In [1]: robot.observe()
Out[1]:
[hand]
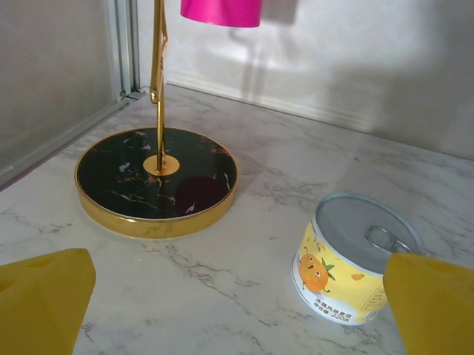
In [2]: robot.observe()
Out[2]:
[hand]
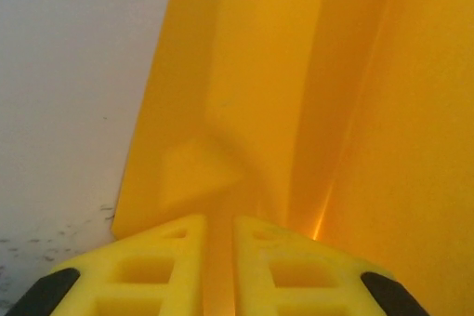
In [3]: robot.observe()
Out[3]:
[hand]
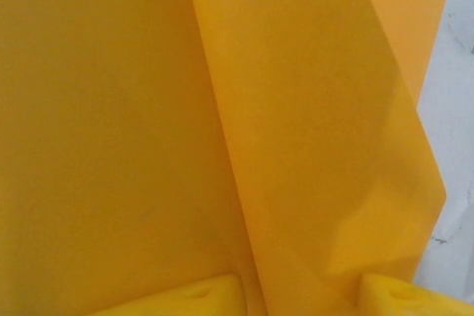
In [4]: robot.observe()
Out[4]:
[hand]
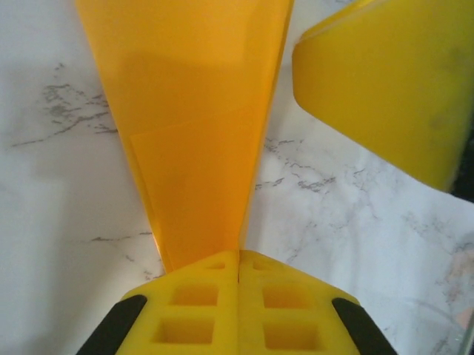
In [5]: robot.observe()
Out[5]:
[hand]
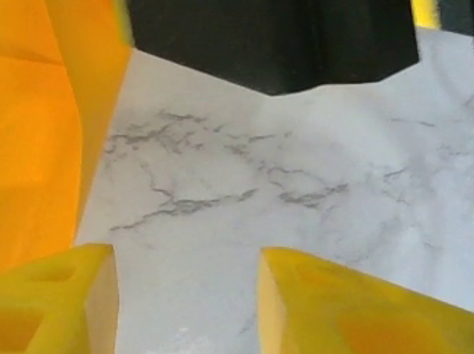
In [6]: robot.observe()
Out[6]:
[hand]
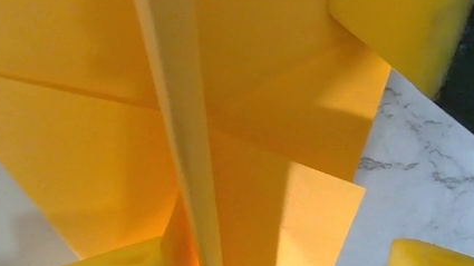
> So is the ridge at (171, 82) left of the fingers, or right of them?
left
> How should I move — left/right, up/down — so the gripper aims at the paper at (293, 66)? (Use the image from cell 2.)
right 0.019 m, then up 0.038 m
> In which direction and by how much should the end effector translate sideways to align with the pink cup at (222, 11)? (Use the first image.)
left 0.018 m
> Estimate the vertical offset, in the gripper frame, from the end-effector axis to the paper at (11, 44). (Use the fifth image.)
up 0.017 m
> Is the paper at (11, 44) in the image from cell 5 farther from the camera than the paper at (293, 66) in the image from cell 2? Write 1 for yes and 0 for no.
1
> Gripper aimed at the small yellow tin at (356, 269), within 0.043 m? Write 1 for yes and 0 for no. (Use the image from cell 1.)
0
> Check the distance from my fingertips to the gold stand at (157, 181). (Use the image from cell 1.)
approx. 0.189 m
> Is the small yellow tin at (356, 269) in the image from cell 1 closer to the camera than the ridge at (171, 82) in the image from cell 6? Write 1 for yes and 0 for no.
0
